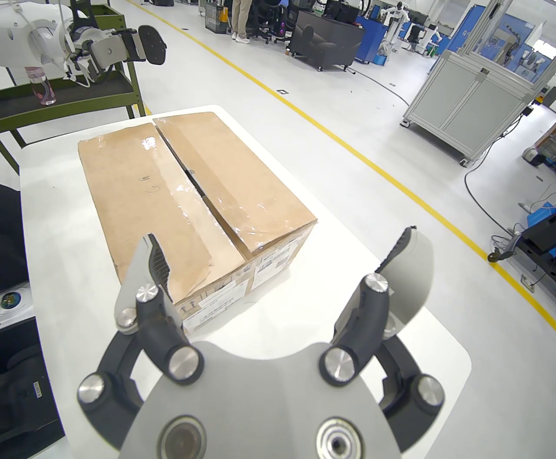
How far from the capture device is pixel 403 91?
3.451 meters

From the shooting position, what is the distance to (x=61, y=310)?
1.011 feet

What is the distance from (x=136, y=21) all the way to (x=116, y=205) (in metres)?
4.606

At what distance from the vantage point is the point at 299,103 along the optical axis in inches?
93.64

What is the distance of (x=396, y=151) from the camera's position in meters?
2.100

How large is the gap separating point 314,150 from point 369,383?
180.1 cm

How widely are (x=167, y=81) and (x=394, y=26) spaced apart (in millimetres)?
4703

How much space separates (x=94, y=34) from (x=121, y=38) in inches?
1.72

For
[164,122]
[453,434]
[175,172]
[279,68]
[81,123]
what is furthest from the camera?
[279,68]

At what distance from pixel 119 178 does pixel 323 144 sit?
6.290 feet

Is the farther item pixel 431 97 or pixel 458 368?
pixel 431 97

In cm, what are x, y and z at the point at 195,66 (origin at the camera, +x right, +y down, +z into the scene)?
(-92.2, -197.7, 251.7)

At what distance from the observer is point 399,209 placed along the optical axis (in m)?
1.557

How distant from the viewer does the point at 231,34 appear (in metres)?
3.577

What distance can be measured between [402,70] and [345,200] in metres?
5.109

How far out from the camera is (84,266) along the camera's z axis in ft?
1.159

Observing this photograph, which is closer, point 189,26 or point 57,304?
point 57,304

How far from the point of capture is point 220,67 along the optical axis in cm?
262.6

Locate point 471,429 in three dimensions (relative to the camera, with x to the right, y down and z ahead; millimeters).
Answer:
(902, 904, 762)

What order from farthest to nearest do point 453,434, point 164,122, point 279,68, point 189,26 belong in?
point 189,26
point 279,68
point 453,434
point 164,122

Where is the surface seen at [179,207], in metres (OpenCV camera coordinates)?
(-0.119, -0.021, 0.274)

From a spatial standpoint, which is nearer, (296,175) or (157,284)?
(157,284)

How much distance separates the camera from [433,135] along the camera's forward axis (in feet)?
8.342
